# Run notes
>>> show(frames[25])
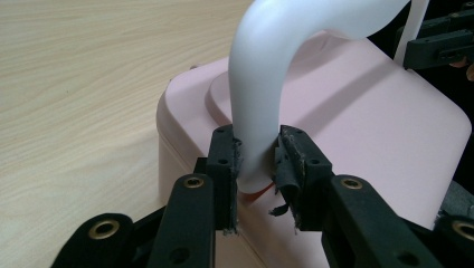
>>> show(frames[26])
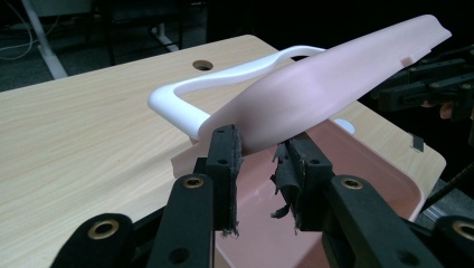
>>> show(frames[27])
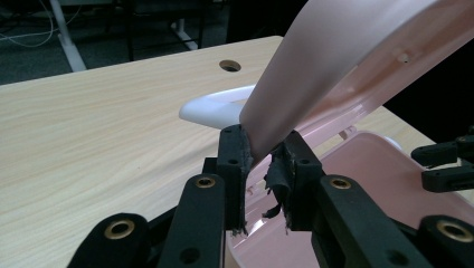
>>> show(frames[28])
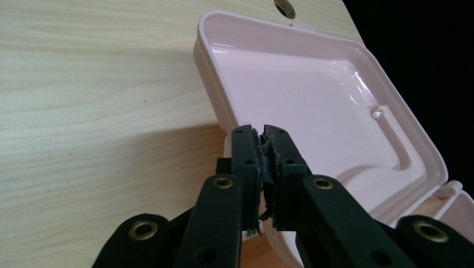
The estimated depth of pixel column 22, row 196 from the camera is 5.9 in.
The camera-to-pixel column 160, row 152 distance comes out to 8.2 in.
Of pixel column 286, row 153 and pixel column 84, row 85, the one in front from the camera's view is pixel column 286, row 153.
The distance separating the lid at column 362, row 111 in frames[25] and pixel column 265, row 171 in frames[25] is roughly 4.6 in.
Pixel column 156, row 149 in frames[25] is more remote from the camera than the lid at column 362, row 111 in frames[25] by 3.5 in.
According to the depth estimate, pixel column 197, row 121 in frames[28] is 9.4 in from the camera.
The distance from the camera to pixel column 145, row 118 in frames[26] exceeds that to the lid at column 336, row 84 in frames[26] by 12.9 in.
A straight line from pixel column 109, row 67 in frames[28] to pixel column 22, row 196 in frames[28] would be 4.6 in long.
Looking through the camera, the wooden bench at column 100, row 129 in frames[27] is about 14.2 in away.
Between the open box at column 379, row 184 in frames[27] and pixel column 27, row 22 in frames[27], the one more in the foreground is the open box at column 379, row 184 in frames[27].
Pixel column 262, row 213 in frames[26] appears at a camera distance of 13.6 in.
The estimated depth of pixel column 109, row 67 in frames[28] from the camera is 8.2 in.
